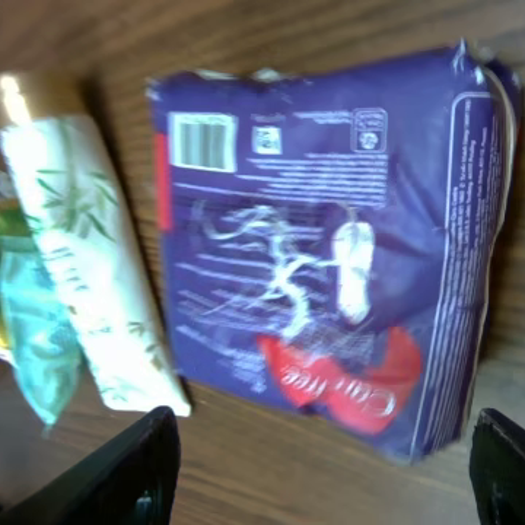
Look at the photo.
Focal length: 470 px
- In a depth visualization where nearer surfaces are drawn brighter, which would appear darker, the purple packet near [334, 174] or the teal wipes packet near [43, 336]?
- The teal wipes packet
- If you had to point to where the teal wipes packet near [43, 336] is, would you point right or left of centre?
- Left
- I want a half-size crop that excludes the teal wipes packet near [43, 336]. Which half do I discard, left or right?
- Left
